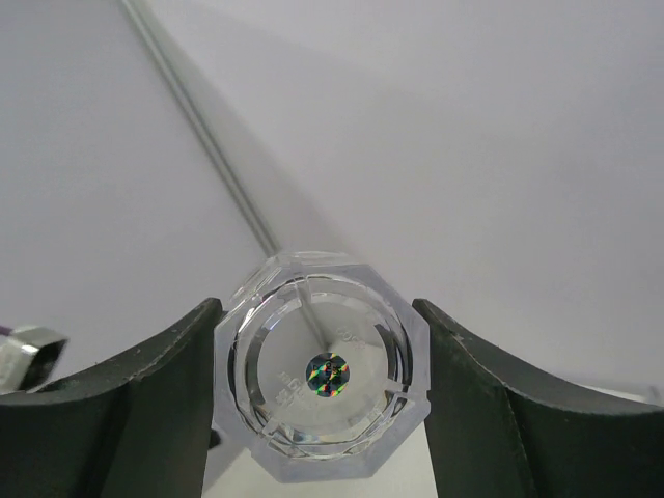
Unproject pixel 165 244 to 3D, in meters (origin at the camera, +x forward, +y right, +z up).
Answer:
(0.817, -0.335, 0.016)

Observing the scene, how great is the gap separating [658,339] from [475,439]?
0.585 meters

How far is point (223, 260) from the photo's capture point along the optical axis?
90.0cm

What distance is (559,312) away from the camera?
0.582 meters

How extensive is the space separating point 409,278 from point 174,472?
67.5 centimetres

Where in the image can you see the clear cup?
[324,383]

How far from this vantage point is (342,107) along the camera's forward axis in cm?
62.0

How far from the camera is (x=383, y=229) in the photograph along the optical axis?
0.718 m

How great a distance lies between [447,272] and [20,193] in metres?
0.719

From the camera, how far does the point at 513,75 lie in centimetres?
44.5

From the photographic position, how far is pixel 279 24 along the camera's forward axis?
1.993 ft

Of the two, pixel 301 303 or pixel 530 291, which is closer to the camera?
pixel 301 303

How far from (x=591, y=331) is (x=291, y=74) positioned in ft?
1.941

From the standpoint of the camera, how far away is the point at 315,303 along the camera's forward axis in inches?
4.60

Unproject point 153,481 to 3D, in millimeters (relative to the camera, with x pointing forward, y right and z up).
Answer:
(84, -37, -48)

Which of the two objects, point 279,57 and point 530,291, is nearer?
point 530,291

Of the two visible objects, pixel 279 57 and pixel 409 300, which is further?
pixel 409 300

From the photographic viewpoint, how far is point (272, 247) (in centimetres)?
96.2
